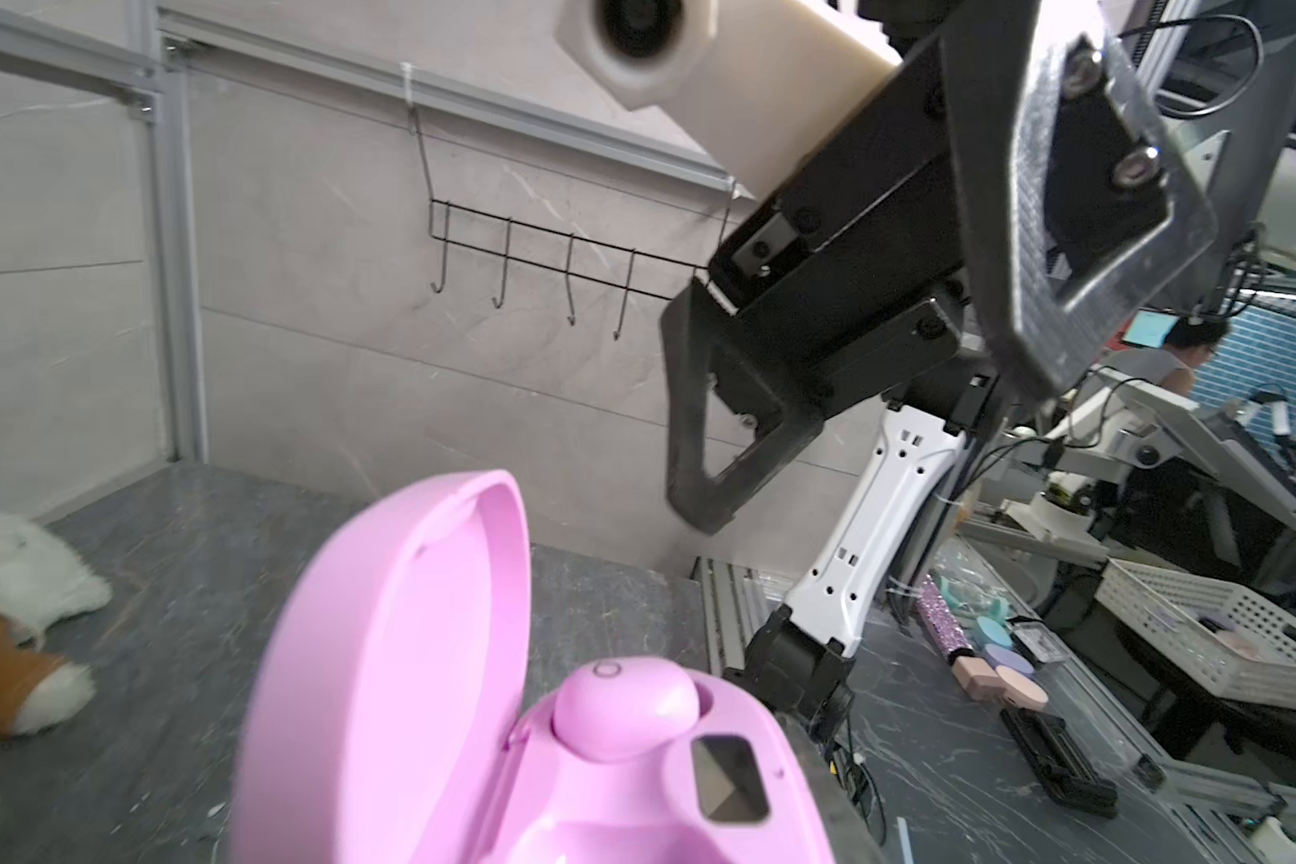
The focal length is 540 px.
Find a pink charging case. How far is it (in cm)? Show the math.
Location: (609, 825)
Edges: (247, 715), (770, 715)
Apparent size = 770 - 247 = 523 px
Physical size ≈ 6.1 cm
Depth = focal length × physical size / apparent size = 540 × 6.1 / 523 = 6.3 cm
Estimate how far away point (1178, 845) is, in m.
0.547
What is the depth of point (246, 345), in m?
0.710
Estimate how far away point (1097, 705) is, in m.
0.727
